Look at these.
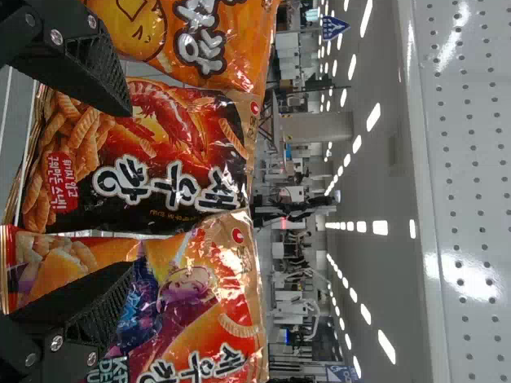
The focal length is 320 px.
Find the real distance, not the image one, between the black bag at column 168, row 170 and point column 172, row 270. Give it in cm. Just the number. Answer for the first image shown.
9.0
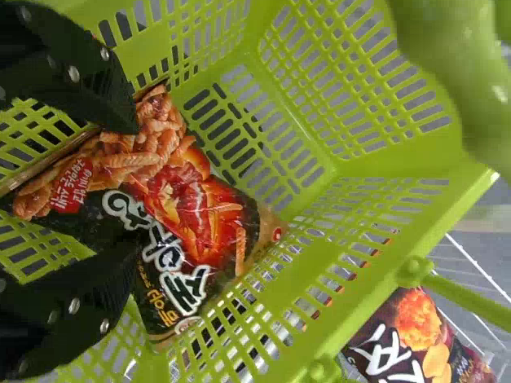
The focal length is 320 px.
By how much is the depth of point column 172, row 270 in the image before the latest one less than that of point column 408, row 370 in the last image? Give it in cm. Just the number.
4.6
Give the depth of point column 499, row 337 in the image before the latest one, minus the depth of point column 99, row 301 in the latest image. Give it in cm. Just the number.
14.9
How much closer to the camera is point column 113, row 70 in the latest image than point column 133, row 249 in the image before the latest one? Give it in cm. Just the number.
13.5
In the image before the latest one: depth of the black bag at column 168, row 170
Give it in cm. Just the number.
29.6
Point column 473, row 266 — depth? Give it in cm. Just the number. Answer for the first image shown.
29.5
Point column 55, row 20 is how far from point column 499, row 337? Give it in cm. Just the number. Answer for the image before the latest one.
38.2
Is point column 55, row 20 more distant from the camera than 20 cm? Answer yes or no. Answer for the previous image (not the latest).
no
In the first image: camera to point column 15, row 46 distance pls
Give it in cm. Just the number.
9.1
